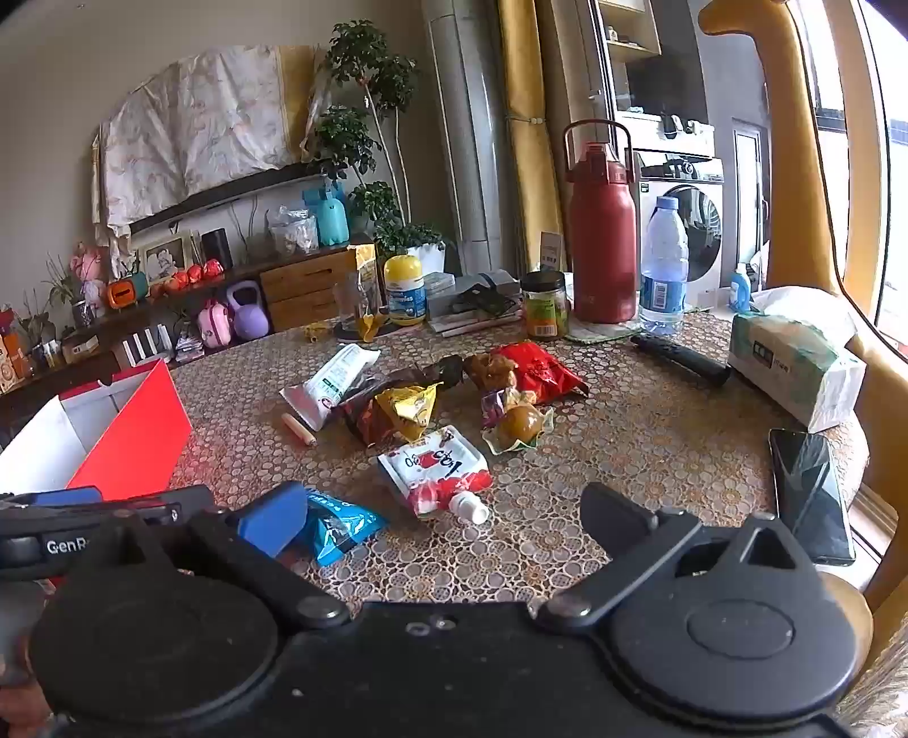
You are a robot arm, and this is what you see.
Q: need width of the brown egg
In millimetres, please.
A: ~45 mm.
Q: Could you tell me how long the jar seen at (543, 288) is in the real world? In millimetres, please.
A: ~93 mm.
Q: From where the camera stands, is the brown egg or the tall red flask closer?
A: The brown egg.
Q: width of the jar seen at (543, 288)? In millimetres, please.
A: ~59 mm.
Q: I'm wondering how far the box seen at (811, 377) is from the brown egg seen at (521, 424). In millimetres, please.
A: ~284 mm.
